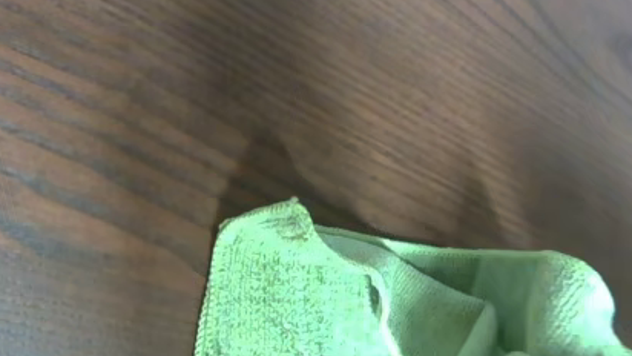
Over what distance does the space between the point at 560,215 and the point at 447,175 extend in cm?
10.1

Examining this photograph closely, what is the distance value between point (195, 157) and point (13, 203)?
2.81 inches

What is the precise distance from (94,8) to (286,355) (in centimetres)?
16.6

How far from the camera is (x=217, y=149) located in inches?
8.55

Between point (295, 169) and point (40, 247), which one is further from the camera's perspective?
point (295, 169)

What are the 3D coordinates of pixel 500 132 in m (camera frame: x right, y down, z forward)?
(0.111, -0.027, 0.308)

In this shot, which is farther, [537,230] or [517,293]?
[537,230]

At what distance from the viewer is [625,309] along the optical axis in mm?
356

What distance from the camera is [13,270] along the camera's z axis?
17.3 centimetres

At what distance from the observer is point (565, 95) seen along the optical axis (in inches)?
13.51

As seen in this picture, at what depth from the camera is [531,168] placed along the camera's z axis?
1.048 feet

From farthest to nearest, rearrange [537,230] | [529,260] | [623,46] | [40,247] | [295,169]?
[623,46] → [537,230] → [295,169] → [529,260] → [40,247]

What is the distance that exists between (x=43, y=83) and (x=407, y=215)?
7.09 inches

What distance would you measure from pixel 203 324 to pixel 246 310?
0.77 inches

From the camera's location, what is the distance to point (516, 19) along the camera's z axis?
325 mm

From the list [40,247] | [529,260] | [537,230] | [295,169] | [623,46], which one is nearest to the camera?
[40,247]

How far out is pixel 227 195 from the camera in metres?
0.22

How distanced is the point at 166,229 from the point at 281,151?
2.52 inches

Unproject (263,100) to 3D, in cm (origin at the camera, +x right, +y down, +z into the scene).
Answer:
(-2.5, -3.5, 23.1)

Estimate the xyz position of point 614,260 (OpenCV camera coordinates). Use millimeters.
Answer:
(209, 58, 355)

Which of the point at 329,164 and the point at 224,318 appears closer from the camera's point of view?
the point at 224,318

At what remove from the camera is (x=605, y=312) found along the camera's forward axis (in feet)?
0.59

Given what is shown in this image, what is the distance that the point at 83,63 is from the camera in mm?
194
